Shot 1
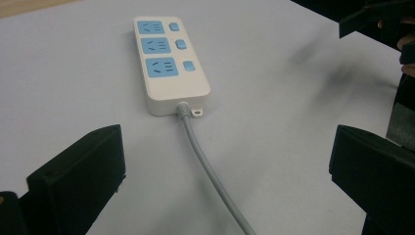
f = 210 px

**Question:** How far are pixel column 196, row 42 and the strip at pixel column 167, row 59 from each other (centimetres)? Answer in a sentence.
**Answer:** The direct distance between pixel column 196, row 42 and the strip at pixel column 167, row 59 works out to 9.8 centimeters.

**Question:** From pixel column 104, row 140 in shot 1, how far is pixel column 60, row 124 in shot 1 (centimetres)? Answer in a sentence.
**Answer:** Taking depth into account, pixel column 104, row 140 in shot 1 and pixel column 60, row 124 in shot 1 are 18.2 centimeters apart.

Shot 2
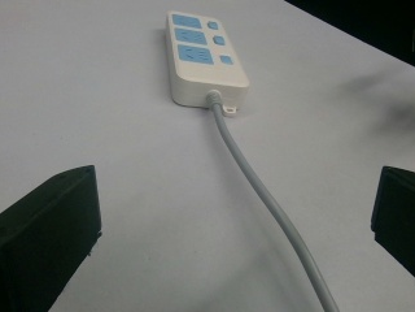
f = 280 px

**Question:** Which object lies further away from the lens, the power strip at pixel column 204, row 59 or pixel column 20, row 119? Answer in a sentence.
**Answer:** Seen from the camera, of the power strip at pixel column 204, row 59 and pixel column 20, row 119 the further one is the power strip at pixel column 204, row 59.

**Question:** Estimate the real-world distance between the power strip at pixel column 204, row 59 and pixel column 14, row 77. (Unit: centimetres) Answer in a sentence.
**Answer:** The distance separating the power strip at pixel column 204, row 59 and pixel column 14, row 77 is roughly 17.1 centimeters.

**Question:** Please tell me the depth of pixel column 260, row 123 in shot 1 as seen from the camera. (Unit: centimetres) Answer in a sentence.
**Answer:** Pixel column 260, row 123 in shot 1 is at a depth of 26.5 centimeters.

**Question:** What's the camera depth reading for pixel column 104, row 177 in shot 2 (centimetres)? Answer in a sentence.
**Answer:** The depth of pixel column 104, row 177 in shot 2 is 19.3 centimeters.

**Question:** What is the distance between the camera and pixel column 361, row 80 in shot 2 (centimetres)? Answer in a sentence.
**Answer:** The estimated depth of pixel column 361, row 80 in shot 2 from the camera is 40.6 centimeters.

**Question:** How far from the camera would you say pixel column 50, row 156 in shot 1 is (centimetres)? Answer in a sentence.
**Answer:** The camera sees pixel column 50, row 156 in shot 1 at a depth of 19.6 centimeters.

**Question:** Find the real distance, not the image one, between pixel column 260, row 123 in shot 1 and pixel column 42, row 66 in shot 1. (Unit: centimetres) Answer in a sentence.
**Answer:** The straight-line distance between pixel column 260, row 123 in shot 1 and pixel column 42, row 66 in shot 1 is 27.6 centimeters.

